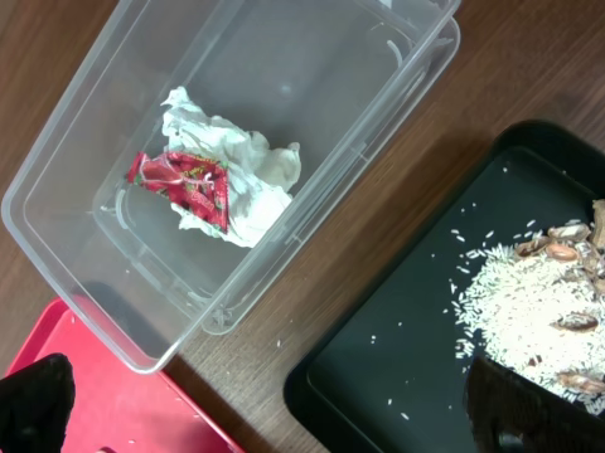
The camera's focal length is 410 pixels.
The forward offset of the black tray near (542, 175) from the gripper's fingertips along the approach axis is 0.205 m.
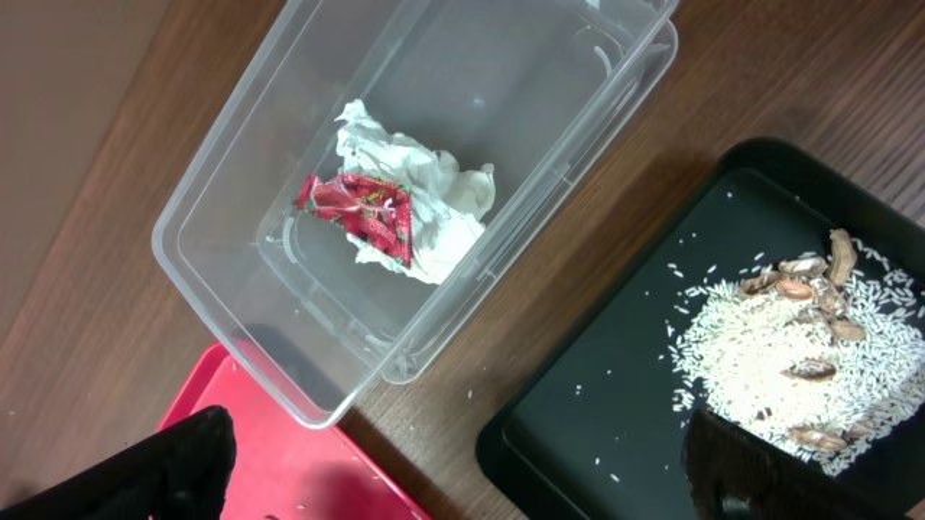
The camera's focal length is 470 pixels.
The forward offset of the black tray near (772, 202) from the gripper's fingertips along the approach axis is 0.204 m.
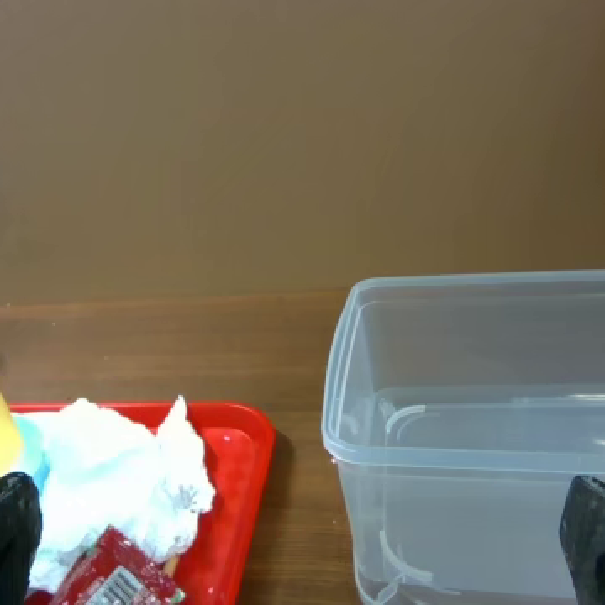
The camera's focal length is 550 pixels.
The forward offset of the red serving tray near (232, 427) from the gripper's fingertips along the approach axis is 0.262 m.
